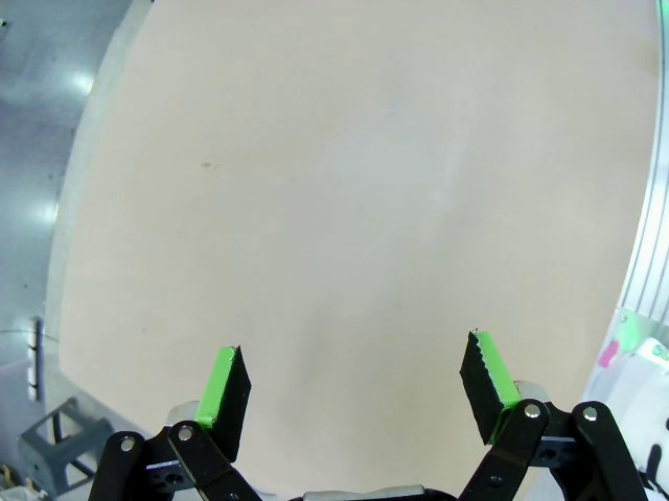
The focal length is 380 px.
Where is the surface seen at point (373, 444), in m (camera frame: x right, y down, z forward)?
(0.039, 0.187, 0.344)

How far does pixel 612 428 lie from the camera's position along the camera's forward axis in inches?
2.95

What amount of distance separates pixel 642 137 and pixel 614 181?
6.8cm

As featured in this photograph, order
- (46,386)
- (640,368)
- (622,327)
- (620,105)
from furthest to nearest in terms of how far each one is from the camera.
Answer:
1. (46,386)
2. (622,327)
3. (640,368)
4. (620,105)

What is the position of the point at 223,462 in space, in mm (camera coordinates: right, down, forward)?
(-28, 51, 82)

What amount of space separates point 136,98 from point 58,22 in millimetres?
2090

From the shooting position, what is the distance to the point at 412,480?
1.109ft

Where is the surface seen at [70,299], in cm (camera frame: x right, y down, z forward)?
(-34.1, 5.6, 40.6)

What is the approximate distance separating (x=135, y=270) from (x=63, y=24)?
7.019ft

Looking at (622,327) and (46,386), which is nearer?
(622,327)

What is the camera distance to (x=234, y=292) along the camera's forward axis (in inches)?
14.27

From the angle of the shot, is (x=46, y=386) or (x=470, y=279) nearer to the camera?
(x=470, y=279)

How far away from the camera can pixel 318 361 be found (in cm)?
35.0

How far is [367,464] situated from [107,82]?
1.769 meters

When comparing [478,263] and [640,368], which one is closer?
[478,263]

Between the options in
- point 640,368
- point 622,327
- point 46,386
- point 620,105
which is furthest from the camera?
point 46,386

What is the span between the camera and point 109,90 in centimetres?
136.2

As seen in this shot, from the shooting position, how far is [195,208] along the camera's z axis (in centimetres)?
36.7

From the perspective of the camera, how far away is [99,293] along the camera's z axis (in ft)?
1.297

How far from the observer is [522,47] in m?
0.302

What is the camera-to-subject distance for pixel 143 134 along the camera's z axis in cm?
37.6

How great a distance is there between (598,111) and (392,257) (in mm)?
259

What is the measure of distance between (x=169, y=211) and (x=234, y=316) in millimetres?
131
